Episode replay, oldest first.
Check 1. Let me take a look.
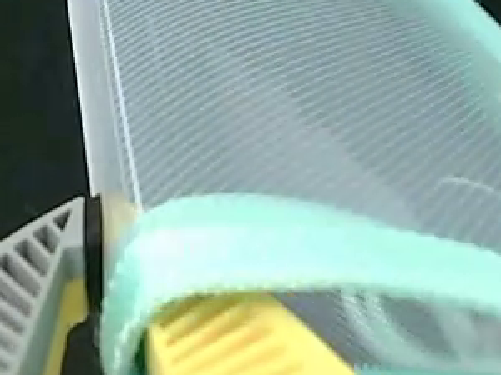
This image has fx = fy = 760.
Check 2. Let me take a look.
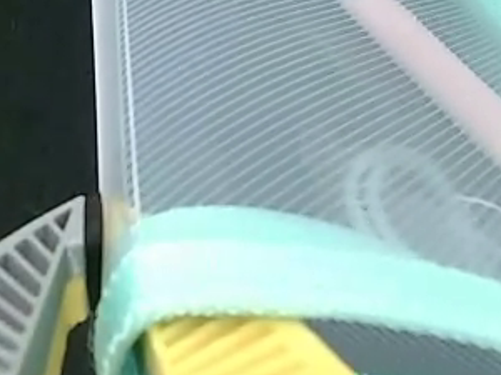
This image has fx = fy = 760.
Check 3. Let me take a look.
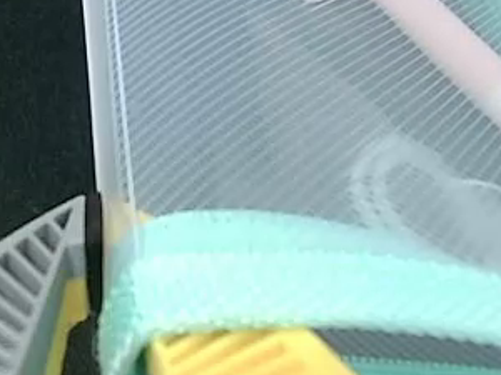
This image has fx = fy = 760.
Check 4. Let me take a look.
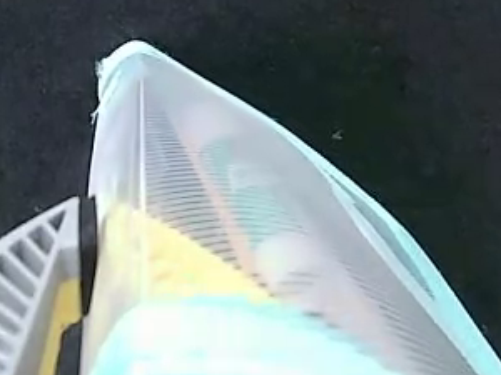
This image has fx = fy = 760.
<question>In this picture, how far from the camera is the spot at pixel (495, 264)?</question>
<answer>233mm</answer>
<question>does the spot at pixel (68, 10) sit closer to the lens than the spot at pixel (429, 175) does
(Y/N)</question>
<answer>Y</answer>
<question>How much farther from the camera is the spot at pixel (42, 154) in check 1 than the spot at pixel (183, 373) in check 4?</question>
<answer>186mm</answer>
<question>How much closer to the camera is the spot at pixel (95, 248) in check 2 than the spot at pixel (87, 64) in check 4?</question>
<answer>67mm</answer>
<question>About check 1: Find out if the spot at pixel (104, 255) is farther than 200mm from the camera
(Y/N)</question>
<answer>N</answer>
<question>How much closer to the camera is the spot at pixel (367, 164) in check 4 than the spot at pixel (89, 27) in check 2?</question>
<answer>42mm</answer>
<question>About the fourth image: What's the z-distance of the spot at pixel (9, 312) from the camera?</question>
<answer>99mm</answer>
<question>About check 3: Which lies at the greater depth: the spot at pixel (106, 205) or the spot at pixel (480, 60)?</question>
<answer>the spot at pixel (480, 60)</answer>
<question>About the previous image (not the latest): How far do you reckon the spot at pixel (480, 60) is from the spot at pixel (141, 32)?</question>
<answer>86mm</answer>
